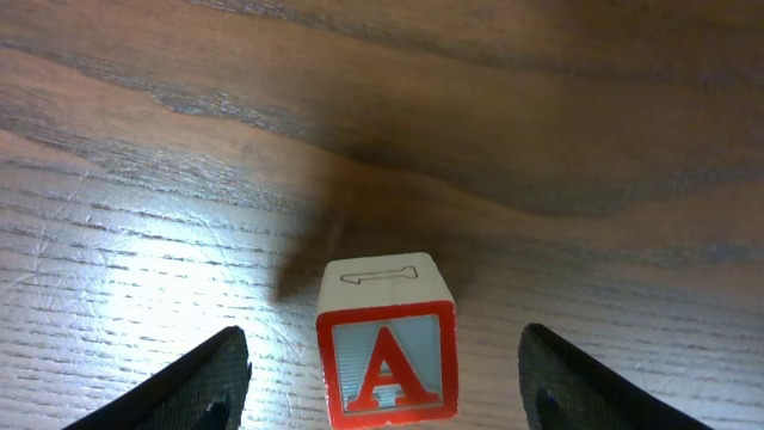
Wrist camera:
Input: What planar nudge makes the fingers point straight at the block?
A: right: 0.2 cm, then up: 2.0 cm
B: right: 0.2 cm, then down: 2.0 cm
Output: A
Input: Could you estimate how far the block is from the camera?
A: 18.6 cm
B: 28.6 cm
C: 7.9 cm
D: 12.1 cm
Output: C
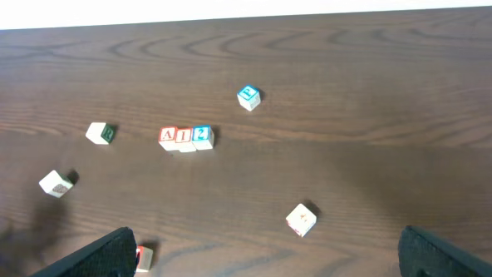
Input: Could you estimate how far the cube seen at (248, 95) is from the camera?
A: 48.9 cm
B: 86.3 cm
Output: A
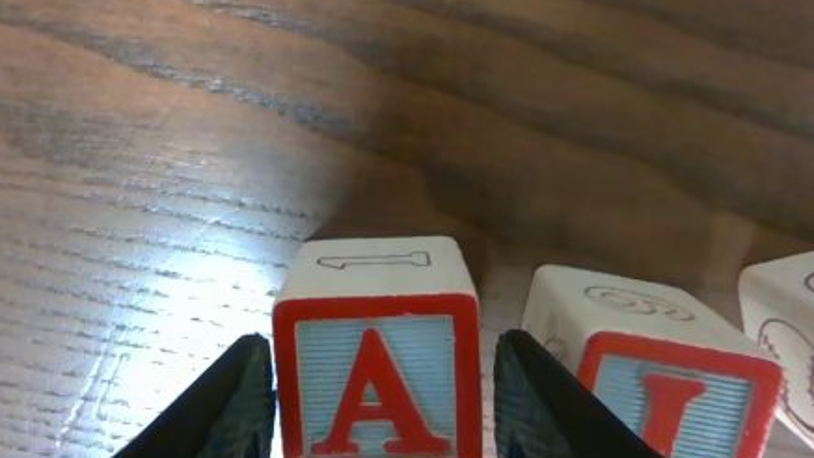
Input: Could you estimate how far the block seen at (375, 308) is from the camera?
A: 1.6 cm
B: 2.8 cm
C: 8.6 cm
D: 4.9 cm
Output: C
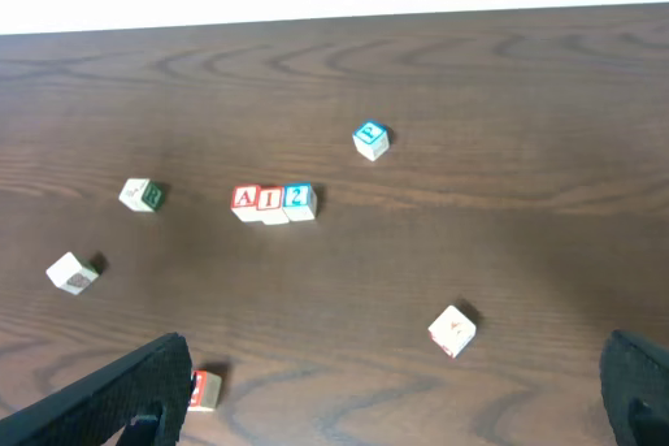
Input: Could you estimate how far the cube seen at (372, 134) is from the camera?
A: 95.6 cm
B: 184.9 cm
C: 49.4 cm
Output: C
